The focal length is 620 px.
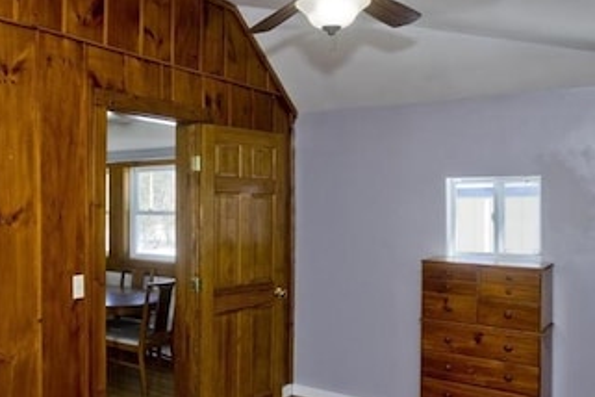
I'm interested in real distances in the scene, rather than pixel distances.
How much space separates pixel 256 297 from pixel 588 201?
84.9 inches

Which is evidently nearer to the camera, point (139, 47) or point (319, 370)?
point (139, 47)

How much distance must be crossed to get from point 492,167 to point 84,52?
283 cm

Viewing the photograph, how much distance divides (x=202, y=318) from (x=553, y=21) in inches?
97.7

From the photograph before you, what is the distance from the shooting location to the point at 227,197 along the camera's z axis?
13.0 ft

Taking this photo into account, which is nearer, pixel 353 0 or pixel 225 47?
pixel 353 0

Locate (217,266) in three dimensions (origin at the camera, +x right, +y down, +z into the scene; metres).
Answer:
(-0.52, 0.43, 3.89)

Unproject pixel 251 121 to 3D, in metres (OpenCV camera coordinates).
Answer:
(-0.34, -0.54, 4.38)

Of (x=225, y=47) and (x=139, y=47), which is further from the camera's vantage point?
(x=225, y=47)

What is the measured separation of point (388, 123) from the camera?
15.7ft

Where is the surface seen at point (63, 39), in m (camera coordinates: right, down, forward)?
(-1.12, -0.76, 2.83)

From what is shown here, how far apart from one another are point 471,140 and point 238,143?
1.64 metres

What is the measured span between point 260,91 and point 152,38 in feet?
4.08

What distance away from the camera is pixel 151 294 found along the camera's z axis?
4.79 metres

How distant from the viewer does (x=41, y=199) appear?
2.70 m

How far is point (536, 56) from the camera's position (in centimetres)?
400

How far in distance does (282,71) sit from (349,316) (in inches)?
76.0

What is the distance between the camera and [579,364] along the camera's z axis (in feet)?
13.8

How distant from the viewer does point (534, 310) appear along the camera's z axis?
3.87 metres

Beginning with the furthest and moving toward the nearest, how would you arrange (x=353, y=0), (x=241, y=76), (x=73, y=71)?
1. (x=241, y=76)
2. (x=73, y=71)
3. (x=353, y=0)

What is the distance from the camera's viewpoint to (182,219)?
12.5ft

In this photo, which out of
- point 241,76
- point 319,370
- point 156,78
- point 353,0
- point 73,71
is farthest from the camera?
point 319,370

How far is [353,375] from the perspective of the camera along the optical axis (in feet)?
15.9
